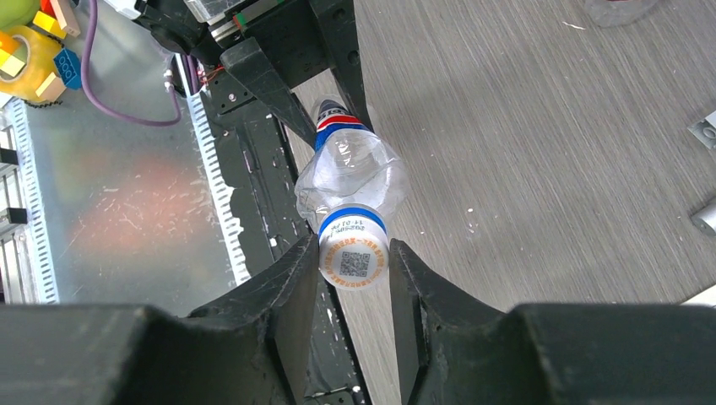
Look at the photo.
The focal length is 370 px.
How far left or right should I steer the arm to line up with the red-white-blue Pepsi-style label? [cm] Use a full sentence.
The arm's lateral step to align the jaws with the red-white-blue Pepsi-style label is 1.2 cm to the left.
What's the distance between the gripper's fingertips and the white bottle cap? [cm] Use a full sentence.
Distance from the claw tips to the white bottle cap is estimated at 0.9 cm.
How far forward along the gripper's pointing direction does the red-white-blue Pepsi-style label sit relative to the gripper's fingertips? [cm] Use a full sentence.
Along the gripper's pointing direction, the red-white-blue Pepsi-style label lies ahead of the fingertips by 10.8 cm.
